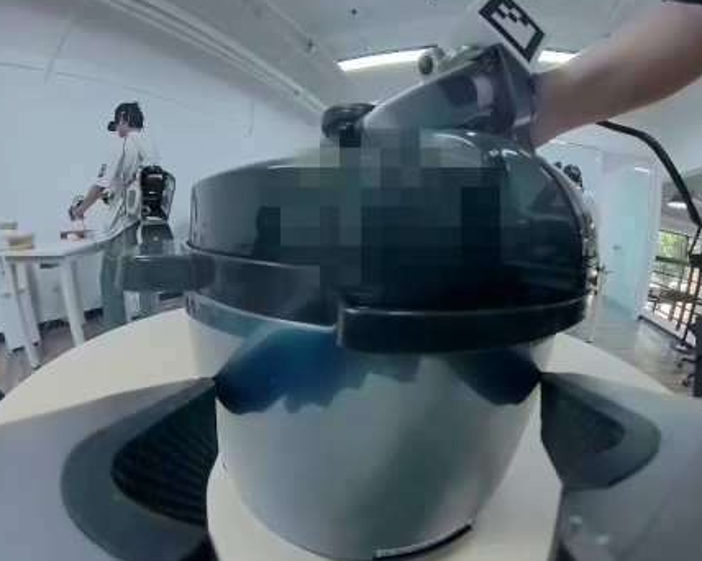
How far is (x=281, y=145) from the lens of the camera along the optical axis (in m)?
3.573

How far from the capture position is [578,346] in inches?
15.28

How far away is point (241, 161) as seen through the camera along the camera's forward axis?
121.08 inches

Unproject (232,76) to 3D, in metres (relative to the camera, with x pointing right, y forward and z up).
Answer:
(-1.665, 2.561, 2.606)

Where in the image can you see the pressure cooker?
(364,389)

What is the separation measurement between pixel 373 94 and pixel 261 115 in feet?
6.045

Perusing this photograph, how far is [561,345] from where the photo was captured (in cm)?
40.8

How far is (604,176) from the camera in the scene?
2192mm

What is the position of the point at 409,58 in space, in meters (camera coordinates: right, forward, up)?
(0.555, 2.107, 2.490)

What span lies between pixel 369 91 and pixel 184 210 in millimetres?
3349

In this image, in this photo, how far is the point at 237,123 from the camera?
285.6cm

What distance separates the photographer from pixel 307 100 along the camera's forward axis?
3221 mm

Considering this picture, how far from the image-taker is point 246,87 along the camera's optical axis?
2.799 m
